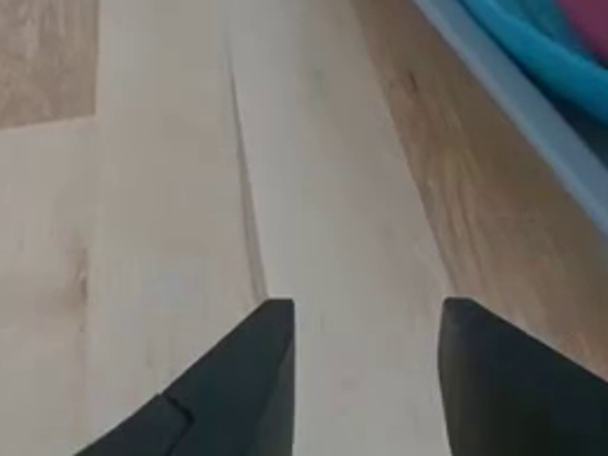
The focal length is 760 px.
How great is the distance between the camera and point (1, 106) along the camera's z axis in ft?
0.762

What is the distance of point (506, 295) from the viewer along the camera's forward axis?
178 mm

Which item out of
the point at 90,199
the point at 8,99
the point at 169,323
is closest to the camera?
the point at 169,323

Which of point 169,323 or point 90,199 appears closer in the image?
point 169,323

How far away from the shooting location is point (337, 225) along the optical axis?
194 millimetres

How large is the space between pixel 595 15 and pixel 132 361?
0.456ft

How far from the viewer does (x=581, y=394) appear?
0.249ft

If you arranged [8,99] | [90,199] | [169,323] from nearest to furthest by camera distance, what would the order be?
[169,323] → [90,199] → [8,99]

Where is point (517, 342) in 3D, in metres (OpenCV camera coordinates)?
(0.025, 0.013, 0.090)

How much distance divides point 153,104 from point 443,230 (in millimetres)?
97

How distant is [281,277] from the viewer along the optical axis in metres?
0.185

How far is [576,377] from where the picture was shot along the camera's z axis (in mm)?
80

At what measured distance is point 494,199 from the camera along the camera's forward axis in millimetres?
197

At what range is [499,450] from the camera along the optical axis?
0.083m

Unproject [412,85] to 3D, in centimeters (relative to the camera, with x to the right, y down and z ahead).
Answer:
(3.3, -4.3, 22.7)

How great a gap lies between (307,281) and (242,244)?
0.81 inches

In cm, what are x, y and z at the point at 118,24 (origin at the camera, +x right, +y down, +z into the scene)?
(-6.4, -7.0, 25.7)

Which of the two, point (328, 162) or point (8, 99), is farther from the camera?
point (8, 99)

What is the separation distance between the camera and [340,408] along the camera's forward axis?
163mm

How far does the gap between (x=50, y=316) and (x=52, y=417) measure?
2.6 centimetres

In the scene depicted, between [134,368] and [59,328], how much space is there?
0.074ft

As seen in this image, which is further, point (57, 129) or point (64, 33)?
point (64, 33)

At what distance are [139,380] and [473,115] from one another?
0.118 metres
